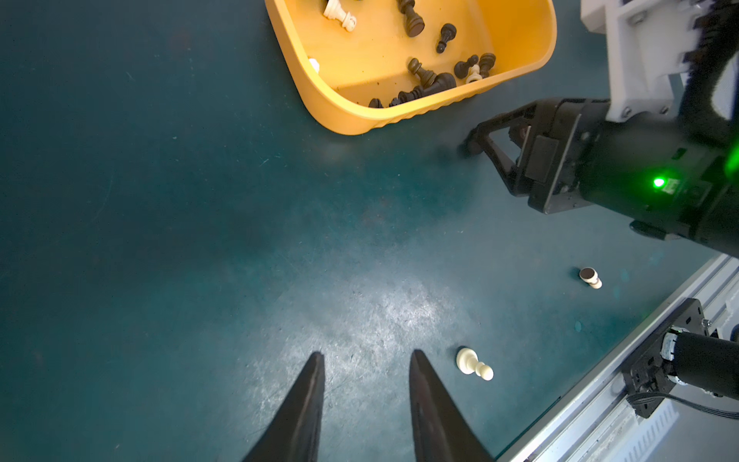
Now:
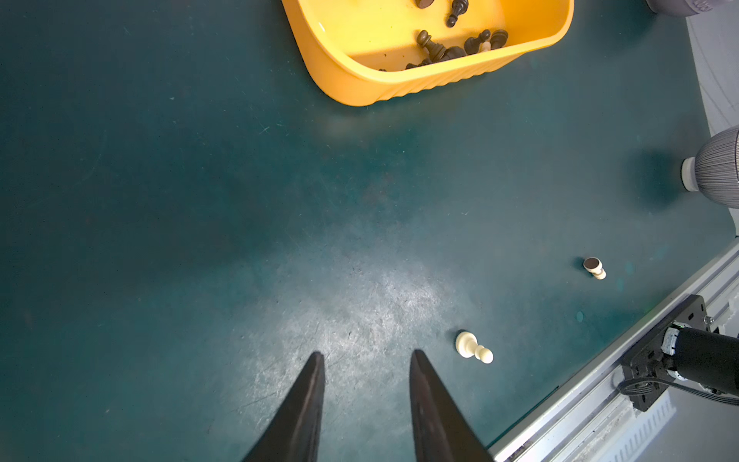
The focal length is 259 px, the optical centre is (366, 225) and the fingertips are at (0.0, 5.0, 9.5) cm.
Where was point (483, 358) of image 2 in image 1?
[484, 375]
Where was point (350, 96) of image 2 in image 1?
[344, 127]
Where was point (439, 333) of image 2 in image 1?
[440, 351]
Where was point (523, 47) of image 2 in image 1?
[509, 74]
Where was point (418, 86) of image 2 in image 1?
[410, 114]
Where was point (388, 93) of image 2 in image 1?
[381, 123]
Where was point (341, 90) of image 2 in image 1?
[336, 122]
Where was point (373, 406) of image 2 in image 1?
[377, 427]
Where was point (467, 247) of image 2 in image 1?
[464, 265]
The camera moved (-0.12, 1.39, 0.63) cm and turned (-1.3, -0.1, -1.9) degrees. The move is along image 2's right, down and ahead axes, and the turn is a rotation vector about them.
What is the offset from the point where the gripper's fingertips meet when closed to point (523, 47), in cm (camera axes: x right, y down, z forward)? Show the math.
In image 1: (509, 74)
Lens distortion: small
With the camera's turn undone = (509, 74) rotated by (1.3, 0.1, 1.9) degrees = (517, 71)
Shift in y = 71 - 47 = 24 px
Pixels from centre = 71 - 225 = -154 px
Depth = (focal length * move down - pixels from centre * move ahead) / shift = (259 * 1.39 - (-154) * 0.63) / 24 = (360.01 - (-97.02)) / 24 = 457.03 / 24 = 19.0 cm
Right of the camera ≈ 11.6 cm
Down from the camera ≈ -12.2 cm
From the fingertips = (right, down, depth) - fingertips = (11.6, -12.2, 19.0) - (0.0, 5.0, 9.5) = (11.6, -17.2, 9.5) cm
Is that point where the fingertips would close? no
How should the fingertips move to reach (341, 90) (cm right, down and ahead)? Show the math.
In image 1: (336, 122)
Lens distortion: small
With the camera's turn undone = (336, 122) rotated by (1.3, 0.1, 1.9) degrees = (340, 114)
Shift in y = 114 - 90 = 24 px
Pixels from centre = 114 - 225 = -111 px
Depth = (focal length * move down - pixels from centre * move ahead) / shift = (259 * 1.39 - (-111) * 0.63) / 24 = (360.01 - (-69.93)) / 24 = 429.94 / 24 = 17.9 cm
Right of the camera ≈ -1.7 cm
Down from the camera ≈ -8.8 cm
From the fingertips = (right, down, depth) - fingertips = (-1.7, -8.8, 17.9) - (0.0, 5.0, 9.5) = (-1.7, -13.8, 8.4) cm
Is that point where the fingertips would close? no
